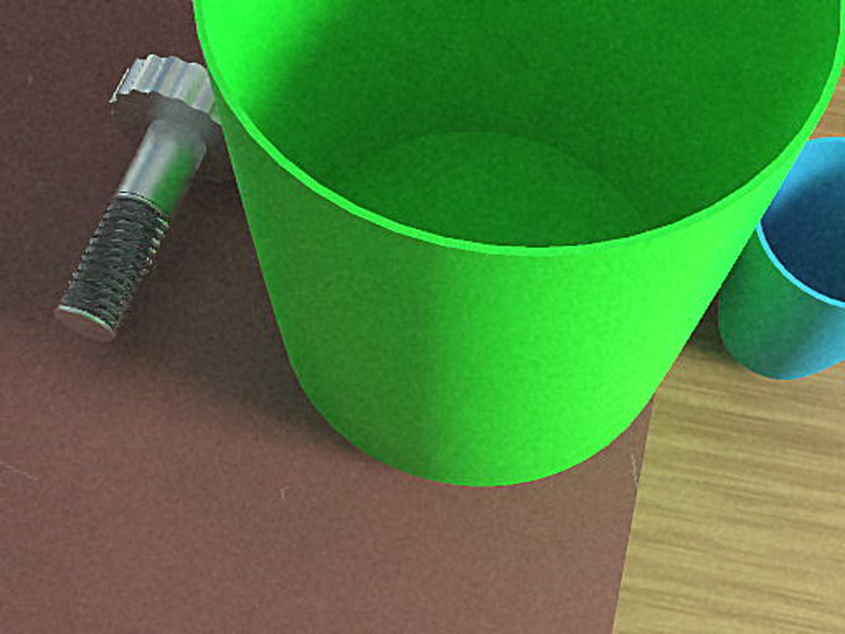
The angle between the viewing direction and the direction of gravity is 25°.
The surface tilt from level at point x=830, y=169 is 88°.
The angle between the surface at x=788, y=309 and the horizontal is 88°.
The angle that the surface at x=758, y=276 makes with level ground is 88°.
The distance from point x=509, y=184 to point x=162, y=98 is 11.8 cm.
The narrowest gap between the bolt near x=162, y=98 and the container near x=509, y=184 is 1.8 cm.
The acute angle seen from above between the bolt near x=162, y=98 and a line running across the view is 72°.
